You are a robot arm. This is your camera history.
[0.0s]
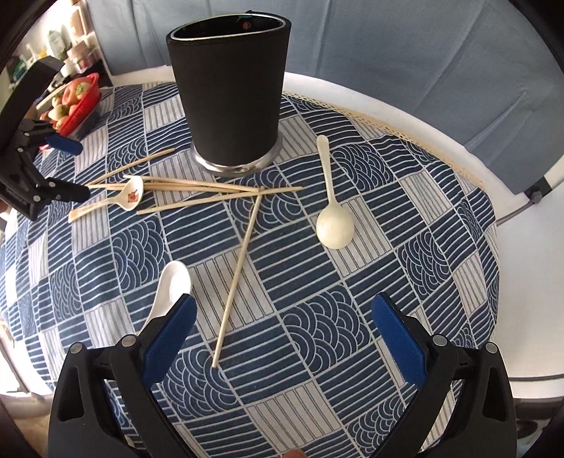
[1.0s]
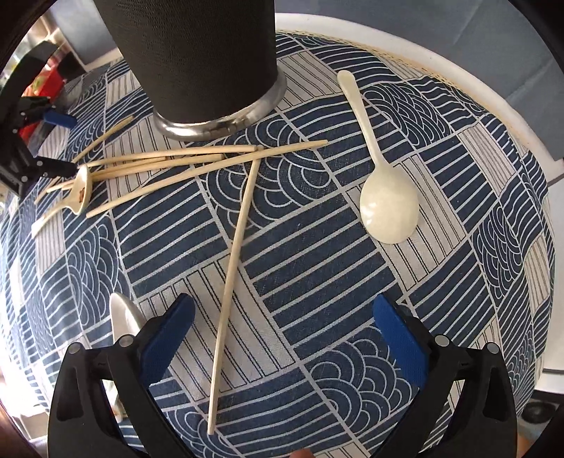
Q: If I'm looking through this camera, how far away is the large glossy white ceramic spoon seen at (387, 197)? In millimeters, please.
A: Depth: 112 millimeters.
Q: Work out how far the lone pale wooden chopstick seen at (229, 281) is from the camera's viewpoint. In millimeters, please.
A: Estimated at 115 millimeters.
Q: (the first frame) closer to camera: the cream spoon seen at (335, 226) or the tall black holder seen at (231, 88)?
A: It's the tall black holder.
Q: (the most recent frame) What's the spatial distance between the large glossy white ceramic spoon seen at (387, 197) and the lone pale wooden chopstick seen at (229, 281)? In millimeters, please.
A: My estimate is 101 millimeters.
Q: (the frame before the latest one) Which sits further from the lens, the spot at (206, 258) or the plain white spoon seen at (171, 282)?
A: My answer is the spot at (206, 258).
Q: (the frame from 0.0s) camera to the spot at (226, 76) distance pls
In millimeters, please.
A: Around 129 millimeters.
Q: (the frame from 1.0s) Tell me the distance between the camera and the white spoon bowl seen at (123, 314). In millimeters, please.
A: About 85 millimeters.
